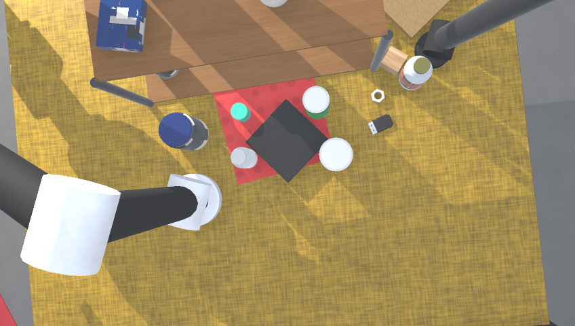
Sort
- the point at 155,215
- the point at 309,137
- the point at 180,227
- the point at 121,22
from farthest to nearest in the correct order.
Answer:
the point at 309,137, the point at 180,227, the point at 121,22, the point at 155,215

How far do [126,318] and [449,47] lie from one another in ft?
2.922

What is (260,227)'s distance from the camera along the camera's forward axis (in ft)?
3.969

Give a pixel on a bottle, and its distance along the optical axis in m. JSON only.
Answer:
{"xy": [244, 157], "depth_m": 1.083}

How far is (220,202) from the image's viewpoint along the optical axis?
119.3 cm

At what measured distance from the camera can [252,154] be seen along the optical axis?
44.76 inches

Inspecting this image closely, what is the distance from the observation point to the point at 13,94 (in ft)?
4.128

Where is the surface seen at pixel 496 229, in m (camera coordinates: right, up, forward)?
(0.443, -0.142, 1.171)

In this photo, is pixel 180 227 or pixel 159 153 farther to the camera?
pixel 159 153

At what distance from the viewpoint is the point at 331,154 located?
3.533 ft

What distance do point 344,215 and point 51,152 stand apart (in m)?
0.673

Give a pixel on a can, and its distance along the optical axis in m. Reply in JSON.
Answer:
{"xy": [335, 154], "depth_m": 1.076}

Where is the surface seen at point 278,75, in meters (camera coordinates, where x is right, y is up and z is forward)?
(-0.020, 0.190, 1.205)

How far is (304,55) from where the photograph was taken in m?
1.202

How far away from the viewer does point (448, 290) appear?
1.177 meters

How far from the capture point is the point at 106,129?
1240mm

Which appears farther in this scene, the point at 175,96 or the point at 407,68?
the point at 175,96

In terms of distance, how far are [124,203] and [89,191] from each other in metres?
0.126

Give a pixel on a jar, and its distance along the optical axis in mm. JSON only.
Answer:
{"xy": [183, 132], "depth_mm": 1077}

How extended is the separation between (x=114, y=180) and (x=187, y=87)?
0.868 ft
